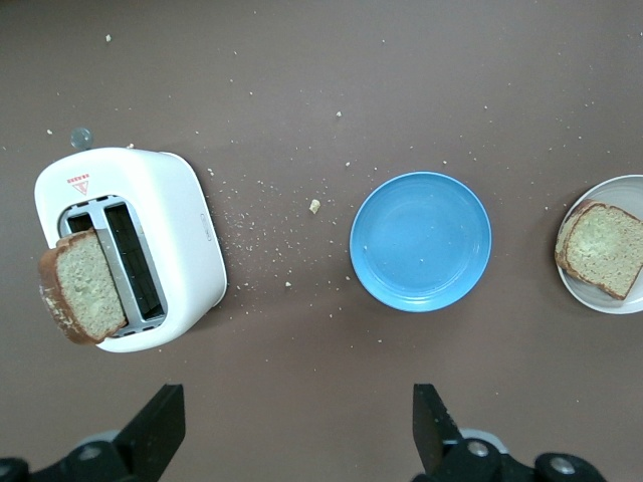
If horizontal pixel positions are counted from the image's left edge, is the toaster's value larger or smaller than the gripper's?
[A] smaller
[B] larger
[A]

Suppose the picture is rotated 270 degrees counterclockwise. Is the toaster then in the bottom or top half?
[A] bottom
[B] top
[B]

